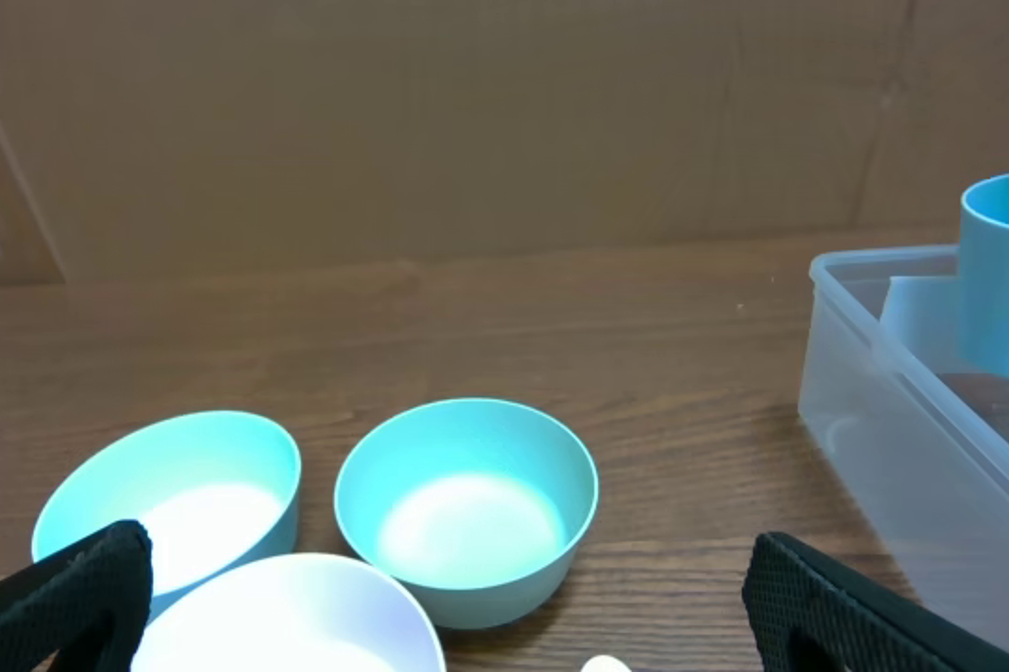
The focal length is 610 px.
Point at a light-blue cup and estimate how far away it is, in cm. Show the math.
Pixel: (466, 484)
Endpoints: (386, 421), (562, 580)
Size in the image = sqrt((562 - 386)^2 + (580 - 421)^2) = 237 px
True size ≈ 11.7 cm
Depth = focal length * true size / size in the image = 610 * 11.7 / 237 = 30.1 cm
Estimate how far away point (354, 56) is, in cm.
51.8
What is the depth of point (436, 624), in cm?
25.5
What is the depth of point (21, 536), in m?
0.331
